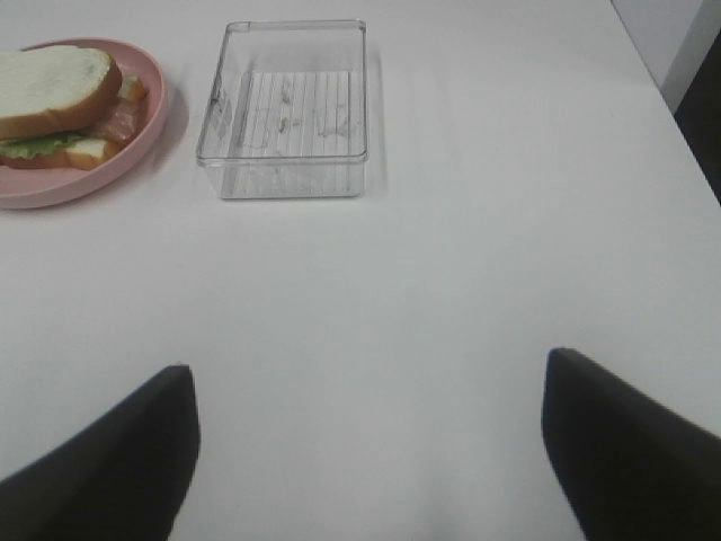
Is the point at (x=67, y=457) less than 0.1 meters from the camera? yep
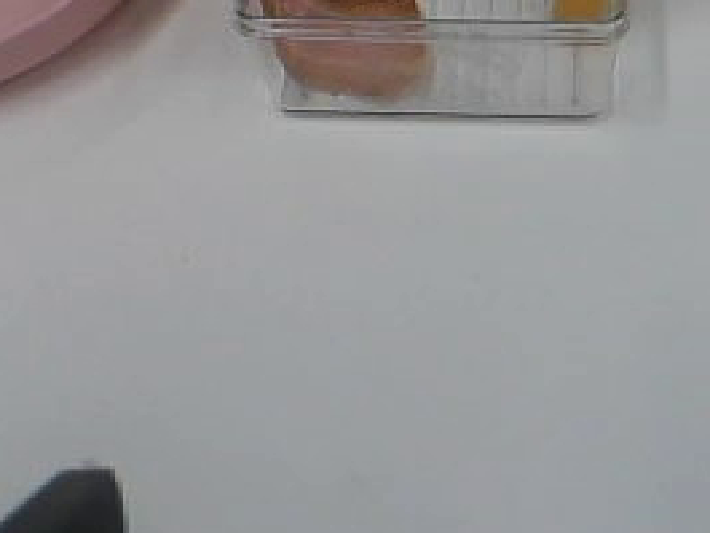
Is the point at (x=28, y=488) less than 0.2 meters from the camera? nope
